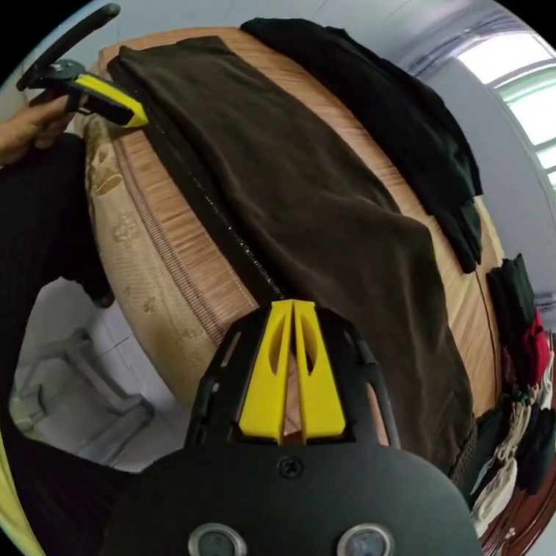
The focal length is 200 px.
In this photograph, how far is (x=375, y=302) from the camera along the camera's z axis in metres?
0.25

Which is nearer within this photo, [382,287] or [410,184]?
[382,287]

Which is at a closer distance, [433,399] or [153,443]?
[433,399]

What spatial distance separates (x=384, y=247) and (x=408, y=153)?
33.7 centimetres

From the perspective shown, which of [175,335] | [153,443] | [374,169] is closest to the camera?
[175,335]

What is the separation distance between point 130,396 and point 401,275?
2.972ft

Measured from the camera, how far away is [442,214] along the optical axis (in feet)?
1.41

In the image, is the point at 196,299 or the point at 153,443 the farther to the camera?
the point at 153,443

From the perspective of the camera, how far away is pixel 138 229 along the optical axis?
0.20 meters

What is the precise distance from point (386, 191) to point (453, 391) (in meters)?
0.41

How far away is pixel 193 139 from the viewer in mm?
221

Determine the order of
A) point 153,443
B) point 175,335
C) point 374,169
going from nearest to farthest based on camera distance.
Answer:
point 175,335 → point 374,169 → point 153,443

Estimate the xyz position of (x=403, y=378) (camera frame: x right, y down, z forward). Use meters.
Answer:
(0.184, 0.142, 0.237)

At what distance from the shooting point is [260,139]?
0.26 m

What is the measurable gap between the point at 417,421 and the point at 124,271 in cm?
46.5

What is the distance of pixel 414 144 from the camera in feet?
1.25

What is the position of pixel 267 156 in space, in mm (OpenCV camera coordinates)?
(-16, -163, 253)

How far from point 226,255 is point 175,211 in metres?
0.08

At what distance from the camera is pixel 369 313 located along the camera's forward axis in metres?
0.24

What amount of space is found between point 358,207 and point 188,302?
248 millimetres

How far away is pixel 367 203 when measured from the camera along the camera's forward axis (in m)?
0.28

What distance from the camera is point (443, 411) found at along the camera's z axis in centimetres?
24.7

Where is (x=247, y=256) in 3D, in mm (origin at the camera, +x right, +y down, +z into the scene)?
(-32, -23, 215)
